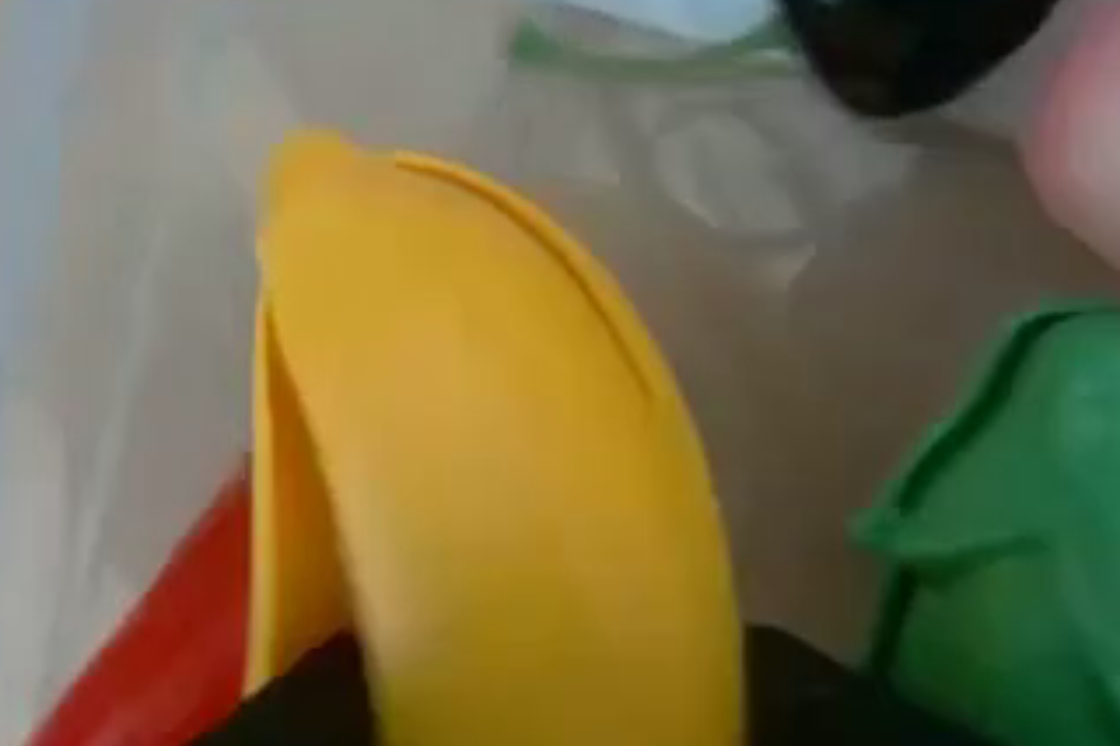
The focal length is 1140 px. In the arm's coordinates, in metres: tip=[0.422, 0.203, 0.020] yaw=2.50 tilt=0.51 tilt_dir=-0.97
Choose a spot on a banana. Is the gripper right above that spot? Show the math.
Banana: at (505, 607)
Spot straight below the gripper: (566, 675)
Gap right in the image ≈ 0.003 m
Gap up in the image ≈ 0.014 m
Image right, in the arm's axes = (cos(yaw), sin(yaw)) = (cos(2.50), sin(2.50)) = (-0.801, 0.598)
Image up, in the arm's axes = (-sin(yaw), cos(yaw)) = (-0.598, -0.801)
Move = gap right × image right + gap up × image up = 0.003 × (-0.801, 0.598) + 0.014 × (-0.598, -0.801) = (-0.011, -0.009) m
Target = tip + move = (0.422, 0.203) + (-0.011, -0.009) = (0.411, 0.194) m
Distance to move = √((-0.011)² + (-0.009)²) = 0.014 m
Lined up (within 0.02 m)? 0.014 < 0.02, so yes
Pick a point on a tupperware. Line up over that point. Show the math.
Tupperware: at (85, 225)
Spot straight below the gripper: (566, 675)
Gap right in the image ≈ -0.078 m
Gap up in the image ≈ 0.044 m
Image right, in the arm's axes = (cos(yaw), sin(yaw)) = (cos(2.50), sin(2.50)) = (-0.801, 0.598)
Image up, in the arm's axes = (-sin(yaw), cos(yaw)) = (-0.598, -0.801)
Move = gap right × image right + gap up × image up = -0.078 × (-0.801, 0.598) + 0.044 × (-0.598, -0.801) = (0.036, -0.082) m
Target = tip + move = (0.422, 0.203) + (0.036, -0.082) = (0.458, 0.121) m
Distance to move = √(0.036² + (-0.082)²) = 0.090 m
Lined up already (within 0.02 m)? 0.090 ≥ 0.02, so no
